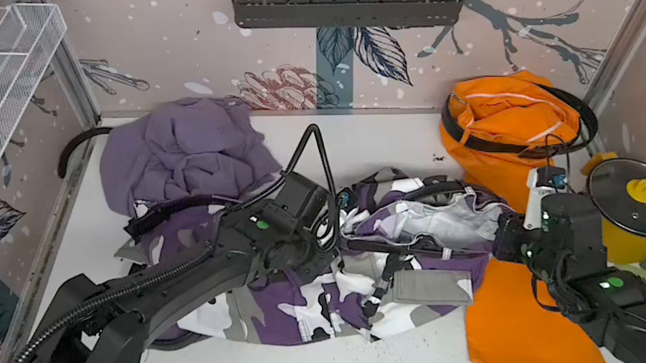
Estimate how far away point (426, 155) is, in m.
1.153
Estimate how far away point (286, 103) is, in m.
1.261
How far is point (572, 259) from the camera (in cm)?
61.8
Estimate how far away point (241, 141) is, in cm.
111.2
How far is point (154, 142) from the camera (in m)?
1.099
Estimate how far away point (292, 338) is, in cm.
87.9
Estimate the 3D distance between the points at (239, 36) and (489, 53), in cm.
55.6
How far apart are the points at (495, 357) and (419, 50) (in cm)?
65.2
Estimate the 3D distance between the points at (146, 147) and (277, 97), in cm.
33.0
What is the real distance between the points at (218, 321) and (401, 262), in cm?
32.0
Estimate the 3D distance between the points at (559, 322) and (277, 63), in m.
0.767
